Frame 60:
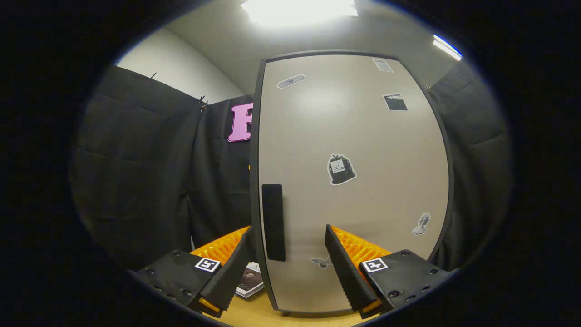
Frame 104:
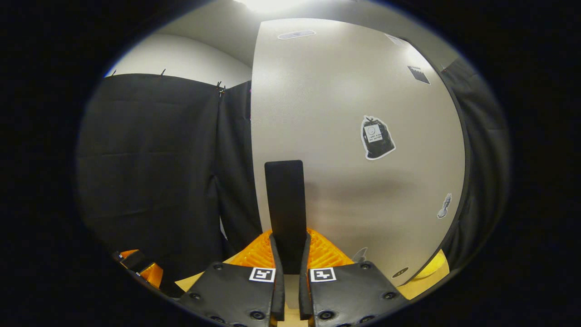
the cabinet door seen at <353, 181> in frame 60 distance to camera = 21cm
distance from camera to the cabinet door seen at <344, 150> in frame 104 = 15cm
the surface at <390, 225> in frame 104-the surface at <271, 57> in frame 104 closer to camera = the surface at <390, 225> in frame 104
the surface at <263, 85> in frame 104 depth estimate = 17cm
